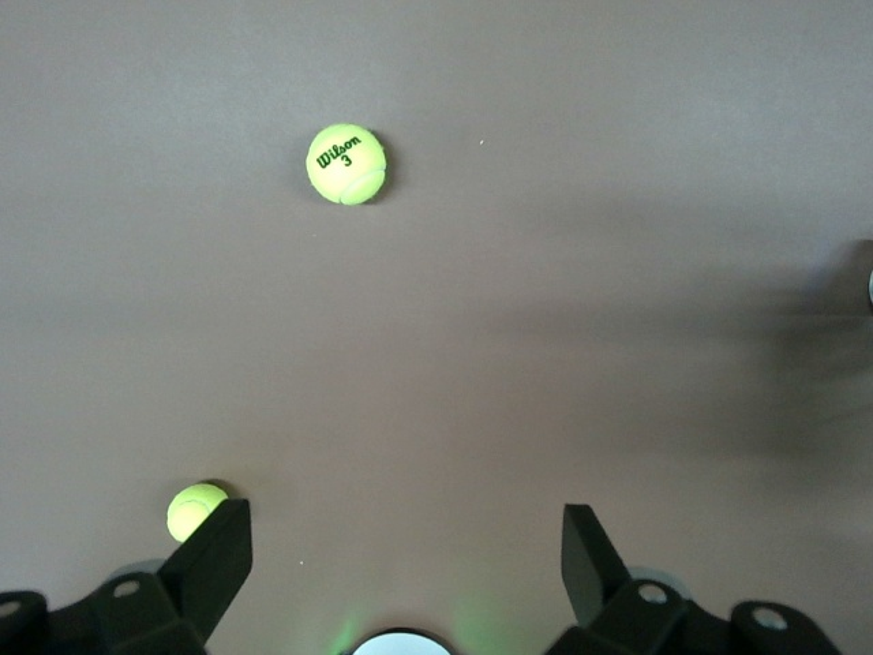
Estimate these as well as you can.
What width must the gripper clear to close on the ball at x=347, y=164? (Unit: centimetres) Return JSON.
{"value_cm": 6.9}
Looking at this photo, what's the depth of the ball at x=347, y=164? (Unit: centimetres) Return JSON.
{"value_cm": 44.4}
